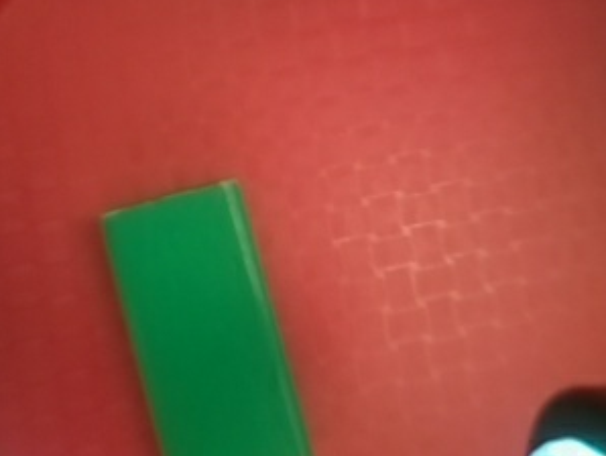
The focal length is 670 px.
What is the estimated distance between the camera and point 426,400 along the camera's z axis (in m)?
0.154

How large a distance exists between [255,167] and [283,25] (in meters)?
0.034

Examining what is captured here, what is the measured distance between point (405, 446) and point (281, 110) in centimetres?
8.2

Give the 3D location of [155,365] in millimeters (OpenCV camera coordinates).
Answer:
(-30, 28, 137)

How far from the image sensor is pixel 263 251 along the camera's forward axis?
0.151 m

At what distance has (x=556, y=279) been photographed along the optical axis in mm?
159

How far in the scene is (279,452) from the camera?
0.451 feet

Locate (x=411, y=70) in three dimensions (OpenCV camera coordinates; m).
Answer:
(0.025, -0.037, 0.157)

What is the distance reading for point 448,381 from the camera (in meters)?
0.155

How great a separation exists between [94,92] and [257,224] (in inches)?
1.84

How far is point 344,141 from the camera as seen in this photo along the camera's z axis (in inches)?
6.08

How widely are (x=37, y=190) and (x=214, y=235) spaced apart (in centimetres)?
4.2

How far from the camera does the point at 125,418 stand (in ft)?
0.479

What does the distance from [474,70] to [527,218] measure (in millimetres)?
37

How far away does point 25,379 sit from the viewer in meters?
0.144

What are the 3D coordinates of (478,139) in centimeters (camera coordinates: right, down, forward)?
(4.1, -2.1, 15.8)

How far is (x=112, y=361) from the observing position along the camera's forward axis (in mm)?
146
